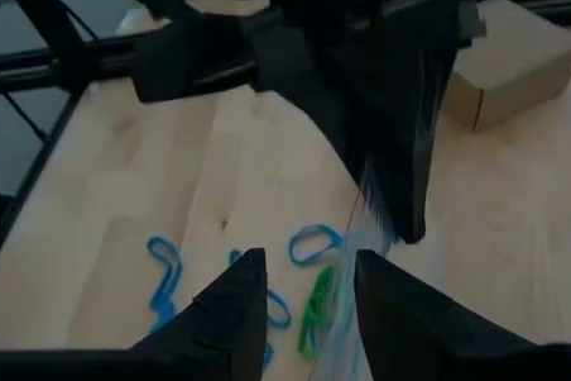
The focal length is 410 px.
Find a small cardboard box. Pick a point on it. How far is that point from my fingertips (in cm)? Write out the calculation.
Where the fingertips would meet: pixel (307, 268), depth: about 10.9 cm
Small cardboard box: pixel (512, 74), depth: about 34.5 cm
Forward = object depth - fingertip depth = 34.5 - 10.9 = 23.6 cm
Right of the fingertips: about 19.7 cm
Down from the fingertips: about -12.3 cm
Straight-line distance = sqrt(forward^2 + right^2 + down^2) = sqrt(23.6^2 + 19.7^2 + (-12.3)^2) = 33.1 cm
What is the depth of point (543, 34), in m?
0.363
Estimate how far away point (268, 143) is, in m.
0.431
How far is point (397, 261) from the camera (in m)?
0.325
